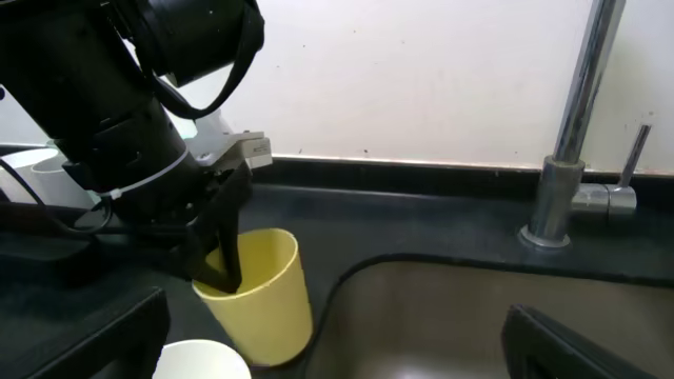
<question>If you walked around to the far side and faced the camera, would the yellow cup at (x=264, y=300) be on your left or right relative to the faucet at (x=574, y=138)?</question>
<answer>Right.</answer>
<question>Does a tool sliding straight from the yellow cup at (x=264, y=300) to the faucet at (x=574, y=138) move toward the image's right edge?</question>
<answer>Yes.</answer>
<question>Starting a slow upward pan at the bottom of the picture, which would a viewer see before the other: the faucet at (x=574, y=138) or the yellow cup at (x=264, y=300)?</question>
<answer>The yellow cup.</answer>
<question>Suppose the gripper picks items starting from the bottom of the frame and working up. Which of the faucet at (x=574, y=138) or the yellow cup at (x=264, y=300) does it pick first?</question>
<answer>The yellow cup.</answer>
